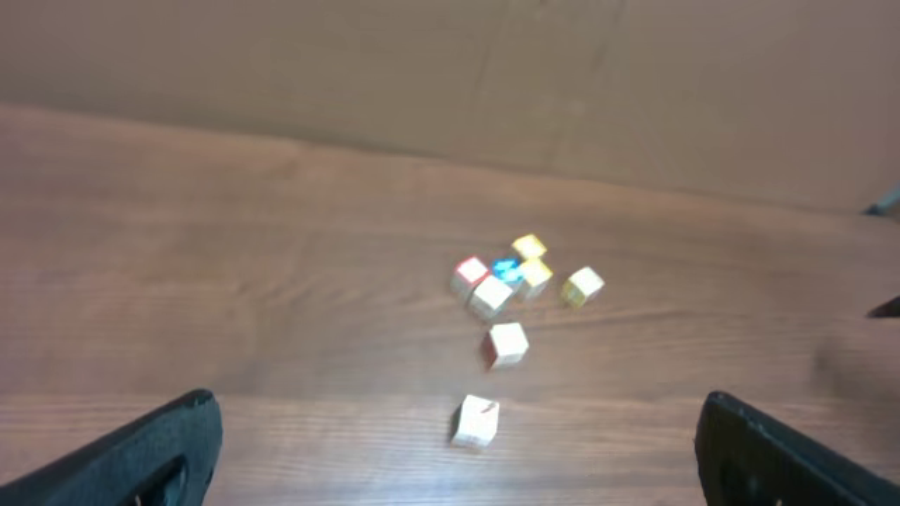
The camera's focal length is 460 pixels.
Can I get the width of the block at (480, 409)? (Unit: centimeters)

Close to 3.4 cm.

Where along the depth axis is the block at (480, 409), counting from the camera? (Unit: centimeters)

39.7 cm.

